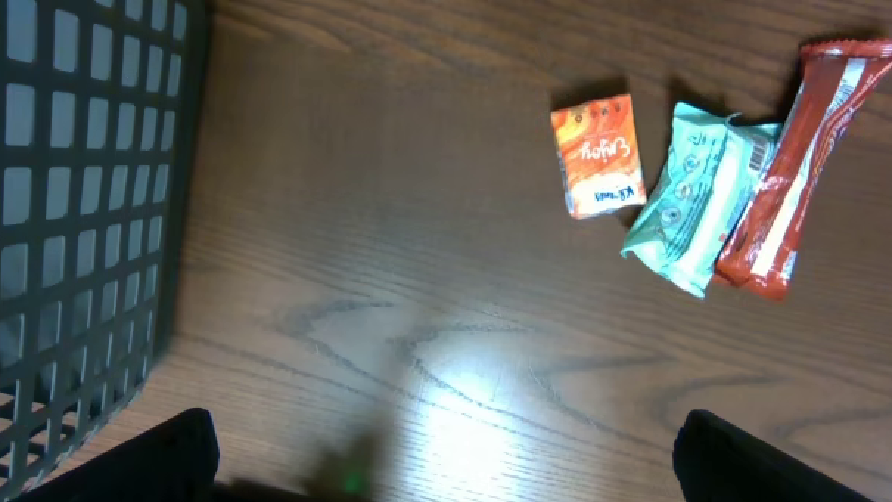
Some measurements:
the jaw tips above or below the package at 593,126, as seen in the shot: below
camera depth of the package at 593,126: 31.5cm
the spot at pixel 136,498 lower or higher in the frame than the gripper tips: lower
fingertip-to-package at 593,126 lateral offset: right by 9.8cm
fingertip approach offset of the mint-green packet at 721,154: 23.2cm
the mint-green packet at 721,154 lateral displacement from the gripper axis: right by 17.6cm
